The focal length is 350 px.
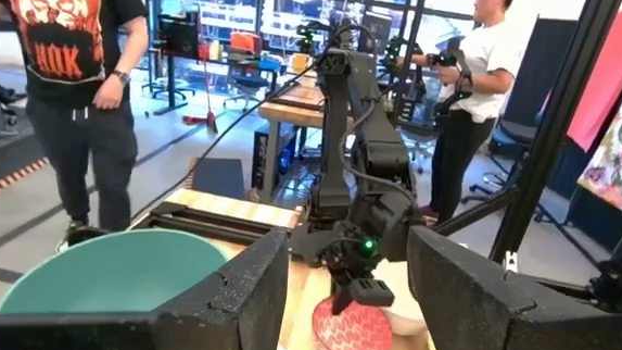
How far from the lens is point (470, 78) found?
176.5 cm

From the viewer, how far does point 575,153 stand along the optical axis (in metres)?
3.173

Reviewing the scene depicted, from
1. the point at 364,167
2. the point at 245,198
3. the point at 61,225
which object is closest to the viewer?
the point at 364,167

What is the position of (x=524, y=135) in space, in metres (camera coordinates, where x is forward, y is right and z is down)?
(3.076, 1.901, -0.351)

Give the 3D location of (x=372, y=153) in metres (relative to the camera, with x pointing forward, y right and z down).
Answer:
(0.497, 0.088, -0.030)

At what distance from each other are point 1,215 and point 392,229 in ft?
8.375

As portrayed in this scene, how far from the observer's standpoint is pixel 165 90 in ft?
15.302

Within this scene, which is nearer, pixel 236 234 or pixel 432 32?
pixel 236 234

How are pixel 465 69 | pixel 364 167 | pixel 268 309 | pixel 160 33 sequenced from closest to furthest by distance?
pixel 268 309 < pixel 364 167 < pixel 465 69 < pixel 160 33

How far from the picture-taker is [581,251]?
2.729 m

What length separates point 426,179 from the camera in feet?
12.056

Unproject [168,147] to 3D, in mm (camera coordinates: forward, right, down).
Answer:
(3514, -1412, -273)

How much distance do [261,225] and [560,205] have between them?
3.539m

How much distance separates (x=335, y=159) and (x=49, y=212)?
2.271 metres

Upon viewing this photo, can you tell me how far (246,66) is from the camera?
14.459ft

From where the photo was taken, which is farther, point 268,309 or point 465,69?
point 465,69

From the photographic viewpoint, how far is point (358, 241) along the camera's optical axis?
480 millimetres

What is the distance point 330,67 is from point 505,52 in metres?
1.490

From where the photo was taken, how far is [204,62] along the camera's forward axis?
4.393 metres

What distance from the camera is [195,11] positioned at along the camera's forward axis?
167.11 inches

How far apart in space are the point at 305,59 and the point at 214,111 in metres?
2.370

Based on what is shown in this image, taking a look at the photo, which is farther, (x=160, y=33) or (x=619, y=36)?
(x=160, y=33)

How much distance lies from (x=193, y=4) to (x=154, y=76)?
1.049 m
